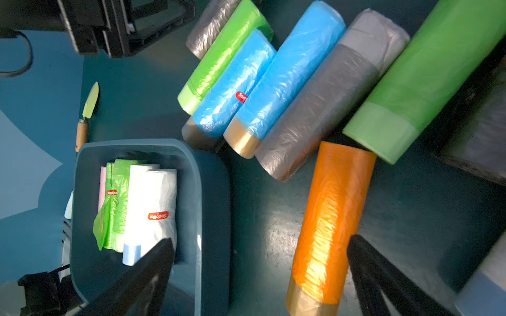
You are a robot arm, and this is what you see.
sideways move to the orange roll near column 331, row 219 ... 59 millimeters to the right
fingertips to the orange roll near column 331, row 219 along approach axis ... 44 millimeters
